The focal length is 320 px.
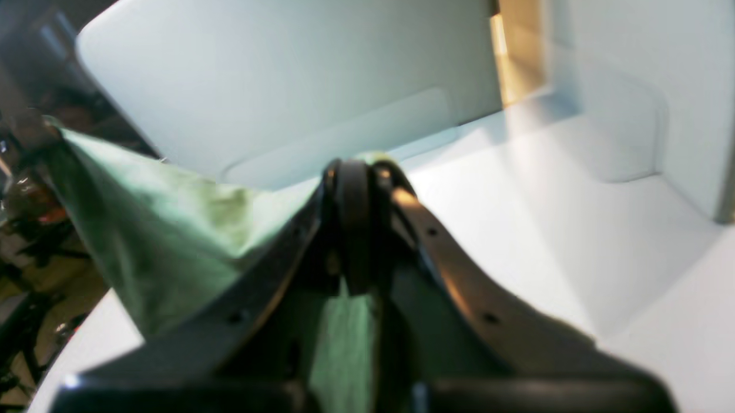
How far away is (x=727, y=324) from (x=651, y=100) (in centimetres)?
23.5

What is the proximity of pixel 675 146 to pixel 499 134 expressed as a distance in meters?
0.28

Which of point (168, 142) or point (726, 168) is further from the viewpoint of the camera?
point (168, 142)

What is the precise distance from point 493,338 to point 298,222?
5.6 cm

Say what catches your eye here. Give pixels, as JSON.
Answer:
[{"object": "green fabric", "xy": [166, 231]}]

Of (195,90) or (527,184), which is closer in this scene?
(527,184)

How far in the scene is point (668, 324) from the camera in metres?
0.26

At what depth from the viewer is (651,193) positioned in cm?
36.5

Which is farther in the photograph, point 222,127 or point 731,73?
point 222,127

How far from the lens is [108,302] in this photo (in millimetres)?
672

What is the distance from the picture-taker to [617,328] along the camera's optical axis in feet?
0.90

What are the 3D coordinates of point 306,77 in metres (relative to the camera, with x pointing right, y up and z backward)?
(-0.114, 0.243, -0.608)

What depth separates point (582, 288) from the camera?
1.025ft

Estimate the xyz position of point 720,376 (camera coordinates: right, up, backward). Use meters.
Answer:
(0.252, -0.122, -0.224)

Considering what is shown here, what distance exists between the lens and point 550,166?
0.47 m

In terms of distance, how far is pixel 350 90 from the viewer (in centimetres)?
62.3

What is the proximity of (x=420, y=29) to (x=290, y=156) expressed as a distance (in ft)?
1.18

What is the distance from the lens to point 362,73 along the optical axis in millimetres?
603
